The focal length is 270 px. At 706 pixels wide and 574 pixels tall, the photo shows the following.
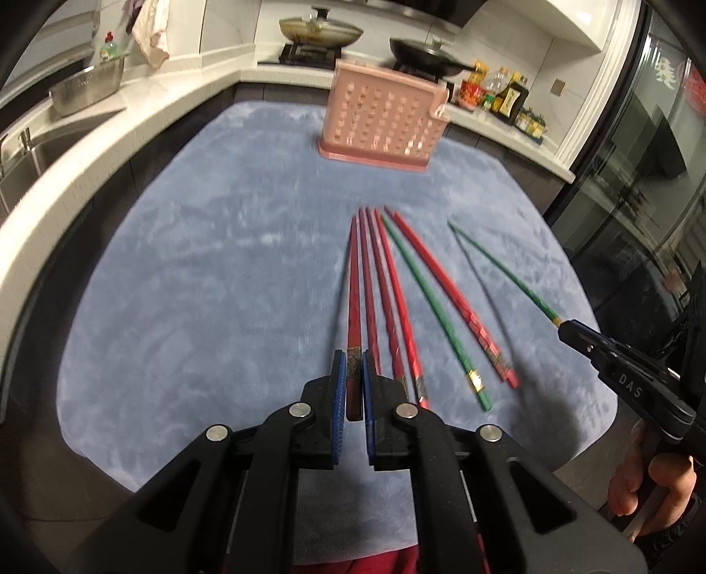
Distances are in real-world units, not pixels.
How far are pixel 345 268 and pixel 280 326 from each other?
8.4 centimetres

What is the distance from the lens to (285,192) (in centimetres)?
30.3

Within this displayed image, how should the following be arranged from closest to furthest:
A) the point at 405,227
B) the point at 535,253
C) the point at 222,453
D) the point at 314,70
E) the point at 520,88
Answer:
the point at 222,453 → the point at 405,227 → the point at 535,253 → the point at 314,70 → the point at 520,88

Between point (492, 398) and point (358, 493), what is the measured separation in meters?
0.142

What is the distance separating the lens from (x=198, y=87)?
14.85 inches

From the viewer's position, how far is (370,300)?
0.782ft

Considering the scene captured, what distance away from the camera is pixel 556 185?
86.9 cm

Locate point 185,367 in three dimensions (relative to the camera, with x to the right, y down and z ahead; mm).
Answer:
(-124, 59, 167)

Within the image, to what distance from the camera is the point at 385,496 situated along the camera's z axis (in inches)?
5.77

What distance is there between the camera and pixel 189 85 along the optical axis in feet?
1.249

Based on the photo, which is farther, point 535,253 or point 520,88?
point 520,88

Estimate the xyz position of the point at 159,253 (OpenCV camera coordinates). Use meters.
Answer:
(-0.189, -0.032, 0.213)

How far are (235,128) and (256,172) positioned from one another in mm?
166

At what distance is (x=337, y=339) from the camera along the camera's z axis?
0.691 feet

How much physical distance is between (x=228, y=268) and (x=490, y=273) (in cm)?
29.2

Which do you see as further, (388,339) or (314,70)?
(314,70)

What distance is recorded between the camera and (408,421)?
65 mm

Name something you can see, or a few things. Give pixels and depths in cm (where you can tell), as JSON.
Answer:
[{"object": "blue-grey mat", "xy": [221, 287], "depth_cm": 21.2}, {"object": "red chopstick", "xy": [353, 287]}]
